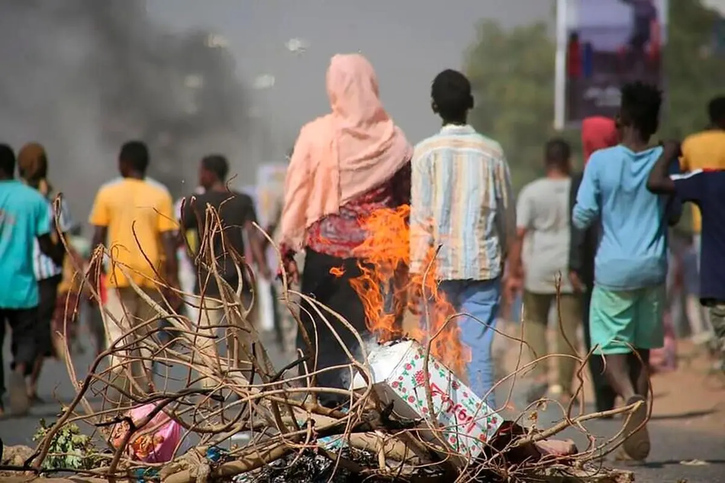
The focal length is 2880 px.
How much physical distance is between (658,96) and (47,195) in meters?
7.02

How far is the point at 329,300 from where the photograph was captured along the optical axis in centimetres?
1656

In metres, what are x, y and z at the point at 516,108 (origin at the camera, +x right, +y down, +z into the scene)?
(3.51, -3.03, 65.56)

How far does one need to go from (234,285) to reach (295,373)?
5.96 meters

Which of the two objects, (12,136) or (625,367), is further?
(12,136)

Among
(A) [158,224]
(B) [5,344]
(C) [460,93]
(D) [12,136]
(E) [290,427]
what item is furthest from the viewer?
(D) [12,136]

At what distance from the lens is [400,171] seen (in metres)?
16.6

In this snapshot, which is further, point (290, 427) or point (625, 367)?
point (625, 367)

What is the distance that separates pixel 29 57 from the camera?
6341cm

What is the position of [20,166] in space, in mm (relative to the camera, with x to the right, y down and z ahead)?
(-2686, -587, 22641)

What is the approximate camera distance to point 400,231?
16125mm

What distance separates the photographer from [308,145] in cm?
1642

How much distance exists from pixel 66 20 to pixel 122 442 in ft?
175

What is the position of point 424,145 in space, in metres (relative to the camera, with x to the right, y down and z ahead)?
(0.35, -0.55, 16.30)

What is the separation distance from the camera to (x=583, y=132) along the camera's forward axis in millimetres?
20578

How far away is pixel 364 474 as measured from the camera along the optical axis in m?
11.6

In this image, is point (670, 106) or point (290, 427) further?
point (670, 106)

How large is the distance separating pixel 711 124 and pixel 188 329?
1167 centimetres

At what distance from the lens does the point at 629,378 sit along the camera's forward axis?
16.7 meters

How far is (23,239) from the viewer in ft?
68.6

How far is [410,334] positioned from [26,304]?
7379 mm

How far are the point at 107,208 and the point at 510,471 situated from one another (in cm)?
976

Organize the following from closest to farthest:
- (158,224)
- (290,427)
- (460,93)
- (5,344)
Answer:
(290,427) → (460,93) → (158,224) → (5,344)
